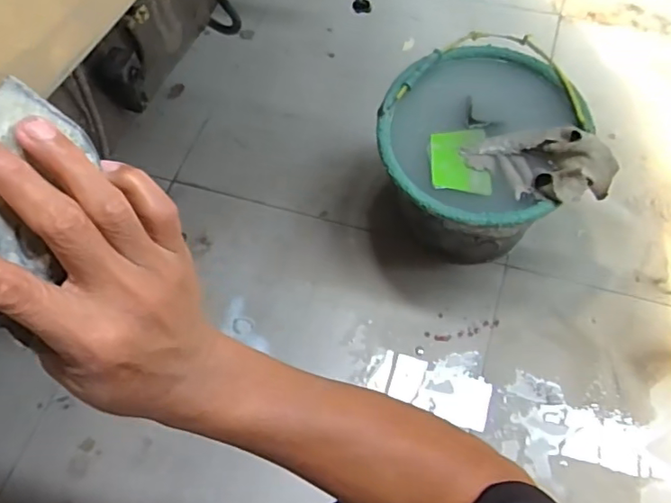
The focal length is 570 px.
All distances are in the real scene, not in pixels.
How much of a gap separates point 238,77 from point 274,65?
79 millimetres

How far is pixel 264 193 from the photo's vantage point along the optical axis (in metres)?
1.010

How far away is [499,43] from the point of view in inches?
33.59

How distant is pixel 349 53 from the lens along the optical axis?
117.2 cm

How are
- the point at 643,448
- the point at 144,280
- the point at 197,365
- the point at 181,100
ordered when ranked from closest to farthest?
the point at 144,280 < the point at 197,365 < the point at 643,448 < the point at 181,100

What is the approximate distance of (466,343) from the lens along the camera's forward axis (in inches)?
33.63

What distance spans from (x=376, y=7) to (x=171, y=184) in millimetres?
602

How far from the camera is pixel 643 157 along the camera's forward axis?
103.5 centimetres

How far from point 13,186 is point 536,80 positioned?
2.436 feet

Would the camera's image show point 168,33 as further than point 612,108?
No

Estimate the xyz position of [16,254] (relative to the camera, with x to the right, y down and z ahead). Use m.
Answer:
(-0.137, 0.001, 0.245)

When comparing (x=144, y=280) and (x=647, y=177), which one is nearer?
(x=144, y=280)

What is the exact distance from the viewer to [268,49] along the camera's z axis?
46.86 inches

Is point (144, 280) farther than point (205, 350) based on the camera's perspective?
No

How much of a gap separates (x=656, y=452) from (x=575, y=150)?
41.4 cm

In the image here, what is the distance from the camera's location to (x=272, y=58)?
3.865ft

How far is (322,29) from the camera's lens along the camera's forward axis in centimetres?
121.3

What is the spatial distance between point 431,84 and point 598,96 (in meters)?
0.480

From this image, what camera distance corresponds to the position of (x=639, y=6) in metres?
1.222

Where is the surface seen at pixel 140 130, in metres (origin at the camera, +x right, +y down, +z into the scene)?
(-0.368, -0.227, 1.070)

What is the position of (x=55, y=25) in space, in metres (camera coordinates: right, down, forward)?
(-0.123, -0.099, 0.250)

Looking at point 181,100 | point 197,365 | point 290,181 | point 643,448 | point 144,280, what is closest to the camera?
point 144,280

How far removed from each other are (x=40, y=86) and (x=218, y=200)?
29.69 inches
